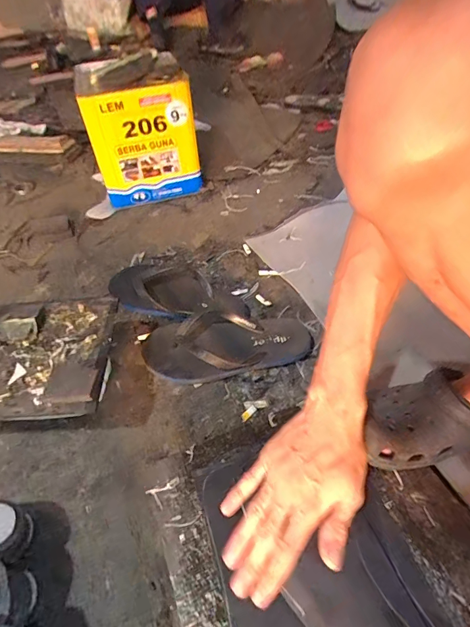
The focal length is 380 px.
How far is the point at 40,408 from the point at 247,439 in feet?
0.813

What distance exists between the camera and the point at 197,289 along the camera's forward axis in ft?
2.368

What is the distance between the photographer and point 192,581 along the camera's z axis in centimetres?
36.7

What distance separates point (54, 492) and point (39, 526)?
41 mm

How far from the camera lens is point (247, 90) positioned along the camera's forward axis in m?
1.576

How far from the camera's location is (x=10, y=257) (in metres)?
0.812

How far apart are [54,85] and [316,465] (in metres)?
1.779

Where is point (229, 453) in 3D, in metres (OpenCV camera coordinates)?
(-0.007, 0.168, 0.457)

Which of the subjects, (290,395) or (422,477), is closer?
(422,477)

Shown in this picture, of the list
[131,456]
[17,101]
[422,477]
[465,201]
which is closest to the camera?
[465,201]

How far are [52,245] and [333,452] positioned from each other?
2.332 ft

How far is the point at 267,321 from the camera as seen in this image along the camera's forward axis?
2.113 feet

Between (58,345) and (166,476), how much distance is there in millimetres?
222

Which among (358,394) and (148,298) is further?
(148,298)

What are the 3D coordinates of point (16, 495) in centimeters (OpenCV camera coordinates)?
(-27.6, 23.0, 48.3)

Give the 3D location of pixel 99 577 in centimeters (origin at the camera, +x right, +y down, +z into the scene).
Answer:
(-15.1, 29.2, 42.3)

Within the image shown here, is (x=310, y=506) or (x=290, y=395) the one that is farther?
(x=290, y=395)

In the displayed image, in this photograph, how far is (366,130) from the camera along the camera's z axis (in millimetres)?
210

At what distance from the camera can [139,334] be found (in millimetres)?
643

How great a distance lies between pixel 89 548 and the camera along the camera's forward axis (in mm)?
442

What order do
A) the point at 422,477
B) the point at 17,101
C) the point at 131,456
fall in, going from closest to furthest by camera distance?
the point at 422,477, the point at 131,456, the point at 17,101

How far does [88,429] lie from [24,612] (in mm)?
205

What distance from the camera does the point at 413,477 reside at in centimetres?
42.8
